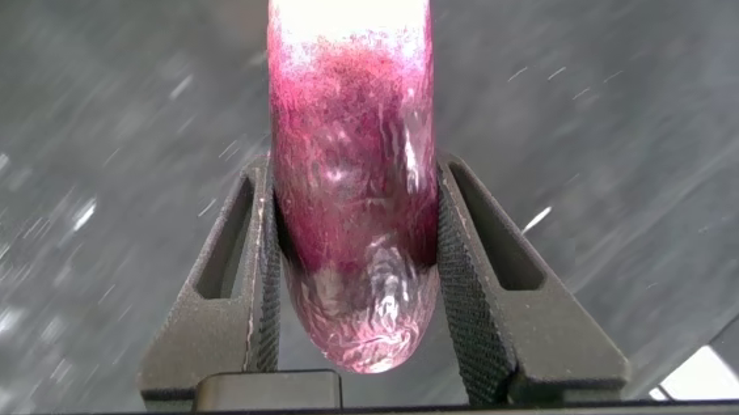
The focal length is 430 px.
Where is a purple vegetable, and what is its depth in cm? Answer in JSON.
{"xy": [354, 207], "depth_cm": 10.0}
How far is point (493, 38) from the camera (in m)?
0.206
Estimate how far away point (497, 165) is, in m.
0.224
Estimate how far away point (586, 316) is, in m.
0.074
